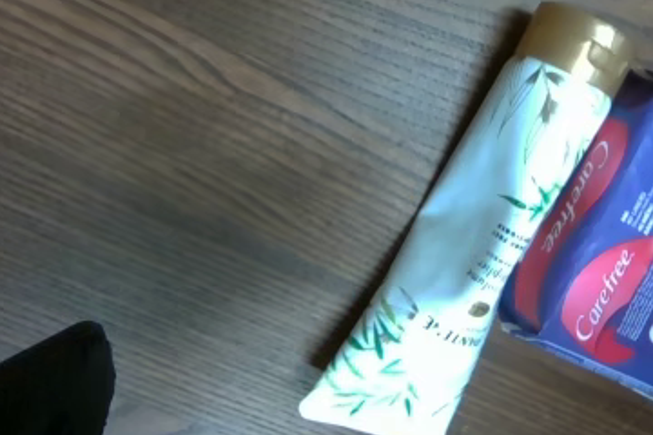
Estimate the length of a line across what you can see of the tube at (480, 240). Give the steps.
Actual size: about 20.9 cm
Edge pixels: (365, 432), (610, 25)
Size in the image = sqrt((610 - 365)^2 + (432 - 25)^2) = 475 px
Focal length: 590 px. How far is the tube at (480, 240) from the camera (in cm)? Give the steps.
Depth = focal length * actual size / size in the image = 590 * 20.9 / 475 = 26.0 cm
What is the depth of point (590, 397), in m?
0.313
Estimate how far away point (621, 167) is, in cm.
23.9
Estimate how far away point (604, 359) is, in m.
0.247
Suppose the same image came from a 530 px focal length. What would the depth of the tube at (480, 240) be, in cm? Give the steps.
Depth = focal length * actual size / size in the image = 530 * 20.9 / 475 = 23.3 cm
